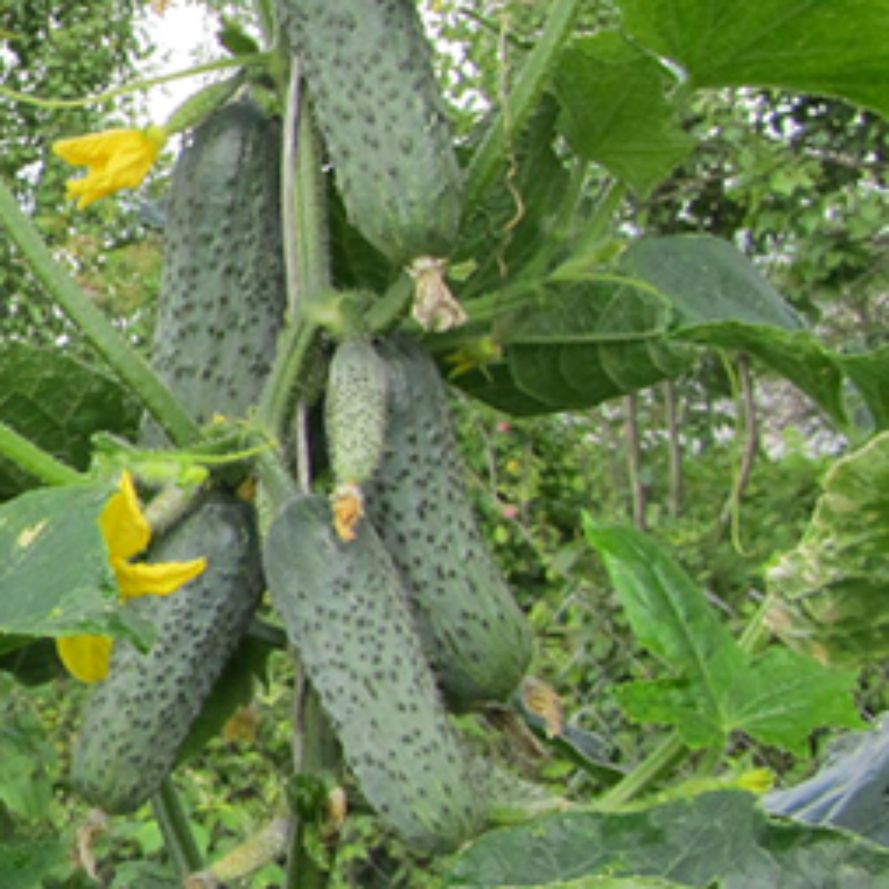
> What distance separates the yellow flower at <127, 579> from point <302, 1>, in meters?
0.162
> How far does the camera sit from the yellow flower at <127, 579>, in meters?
0.736
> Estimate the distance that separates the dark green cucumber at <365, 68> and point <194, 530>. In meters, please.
0.134
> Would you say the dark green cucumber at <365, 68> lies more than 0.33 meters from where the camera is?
Yep
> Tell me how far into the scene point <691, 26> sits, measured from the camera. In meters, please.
0.785
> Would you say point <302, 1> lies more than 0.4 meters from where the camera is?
Yep
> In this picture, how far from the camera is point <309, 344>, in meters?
0.790
